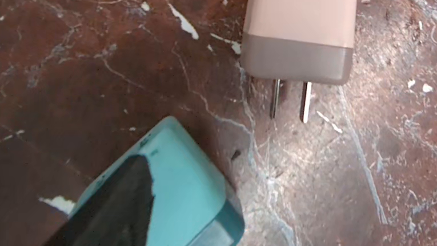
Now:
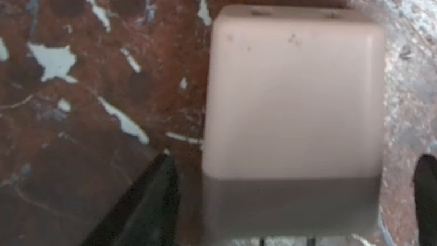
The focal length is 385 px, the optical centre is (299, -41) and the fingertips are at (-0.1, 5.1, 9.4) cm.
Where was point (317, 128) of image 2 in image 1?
[319, 14]
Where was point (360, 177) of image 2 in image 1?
[342, 46]
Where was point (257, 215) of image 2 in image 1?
[281, 62]
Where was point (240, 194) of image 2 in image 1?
[272, 46]
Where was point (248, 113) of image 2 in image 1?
out of view
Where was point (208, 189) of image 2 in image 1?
[250, 44]
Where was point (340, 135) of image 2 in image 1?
[332, 20]
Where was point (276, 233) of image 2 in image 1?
[291, 76]
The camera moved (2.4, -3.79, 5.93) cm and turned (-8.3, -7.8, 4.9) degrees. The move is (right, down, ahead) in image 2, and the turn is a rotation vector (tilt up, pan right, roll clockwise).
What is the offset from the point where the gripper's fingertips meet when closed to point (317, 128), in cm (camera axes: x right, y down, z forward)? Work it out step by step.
Match in image 1: (319, 14)
Lens distortion: small
Without the rotation = (319, 14) rotated by (8.3, 7.8, -4.9) degrees = (374, -46)
Shift in y = -46 - 128 = -174 px
Pixels from centre = -46 - (-41) = -5 px
Depth = (focal length * move down - pixels from centre * move ahead) / shift = (385 * (-3.79) - (-5) * 5.93) / (-174) = (-1459.15 - (-29.65)) / (-174) = -1429.5 / (-174) = 8.2 cm
Right of the camera ~ 0.4 cm
Down from the camera ~ 3.4 cm
From the fingertips = (right, down, depth) - fingertips = (0.4, 3.4, 8.2) - (-0.1, 5.1, 9.4) = (0.5, -1.7, -1.2) cm
Would the fingertips close on that exact spot? no
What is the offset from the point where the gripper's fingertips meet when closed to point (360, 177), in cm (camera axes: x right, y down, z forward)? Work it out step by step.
Match in image 1: (342, 46)
Lens distortion: small
Without the rotation = (342, 46) rotated by (8.3, 7.8, -4.9) degrees = (400, -16)
Shift in y = -16 - 177 = -193 px
Pixels from centre = -16 - (-41) = 25 px
Depth = (focal length * move down - pixels from centre * move ahead) / shift = (385 * (-3.79) - 25 * 5.93) / (-193) = (-1459.15 - 148.25) / (-193) = -1607.4 / (-193) = 8.3 cm
Right of the camera ~ 1.3 cm
Down from the camera ~ 4.4 cm
From the fingertips = (right, down, depth) - fingertips = (1.3, 4.4, 8.3) - (-0.1, 5.1, 9.4) = (1.4, -0.7, -1.1) cm
Would the fingertips close on that exact spot? maybe
